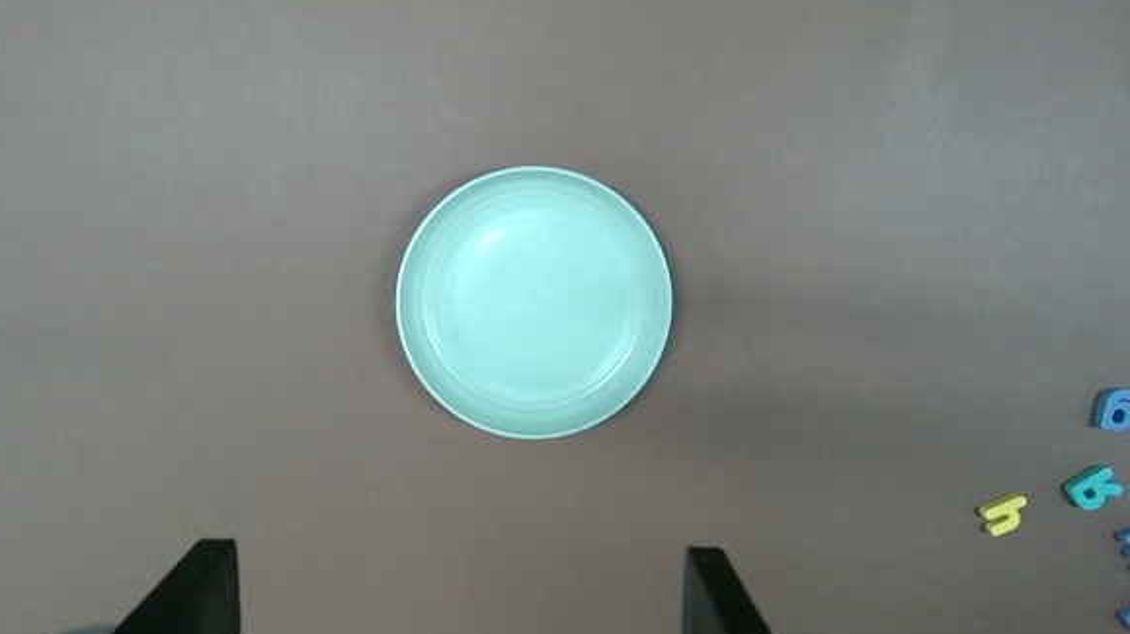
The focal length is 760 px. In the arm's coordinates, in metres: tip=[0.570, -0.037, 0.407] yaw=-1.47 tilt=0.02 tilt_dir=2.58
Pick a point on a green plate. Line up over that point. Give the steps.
Green plate: at (533, 279)
Where the gripper would land: (504, 324)
Offset right in the image: about 0.023 m
Offset up in the image: about 0.034 m
Image right, in the arm's axes = (cos(yaw), sin(yaw)) = (cos(-1.47), sin(-1.47)) = (0.101, -0.995)
Image up, in the arm's axes = (-sin(yaw), cos(yaw)) = (0.995, 0.101)
Move = offset right * image right + offset up * image up = 0.023 * (0.101, -0.995) + 0.034 * (0.995, 0.101) = (0.036, -0.019) m
Target = tip + move = (0.570, -0.037) + (0.036, -0.019) = (0.606, -0.056) m
Distance to move = sqrt(0.036^2 + (-0.019)^2) = 0.041 m
Lined up to begin with (within 0.02 m)? 0.041 >= 0.02, so no
